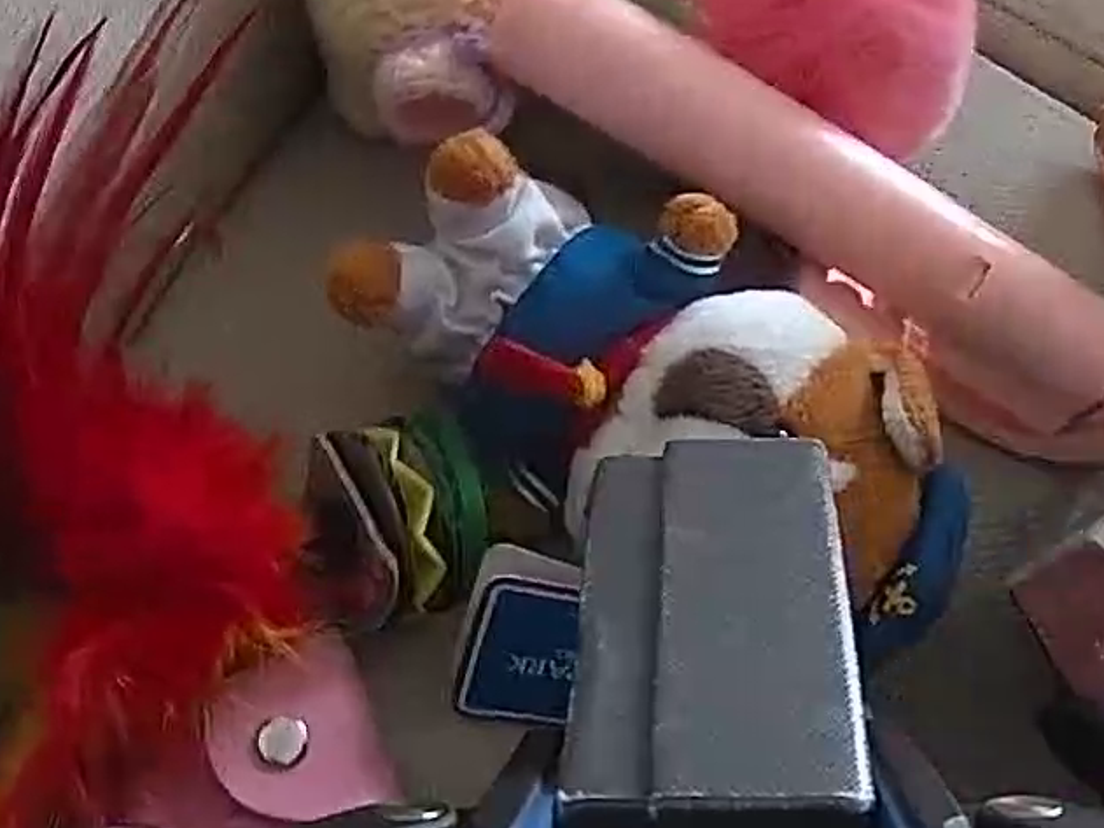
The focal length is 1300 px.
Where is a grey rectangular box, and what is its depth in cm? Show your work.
Pixel: (712, 606)
Endpoints: (557, 780), (870, 770)
Apparent span = √((870 − 557)² + (780 − 770)²) = 313 px
True span ≈ 2.8 cm
Depth = focal length × true span / apparent span = 1300 × 2.8 / 313 = 11.6 cm
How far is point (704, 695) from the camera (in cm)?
12.0
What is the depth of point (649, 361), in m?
0.236
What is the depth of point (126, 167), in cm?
23.2
